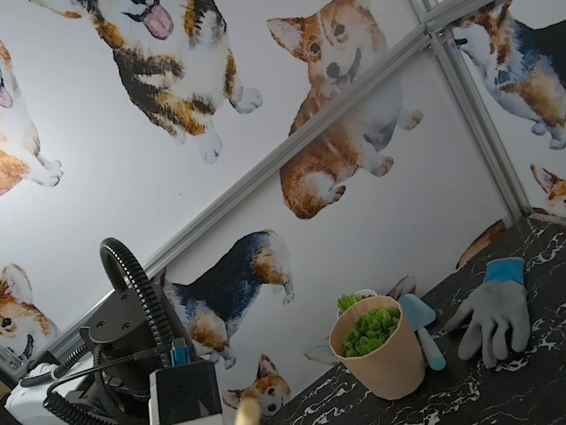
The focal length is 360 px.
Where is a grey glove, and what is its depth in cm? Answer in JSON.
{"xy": [498, 301], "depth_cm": 60.0}
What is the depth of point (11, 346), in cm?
71.6
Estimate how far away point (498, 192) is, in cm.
76.3
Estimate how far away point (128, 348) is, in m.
0.229
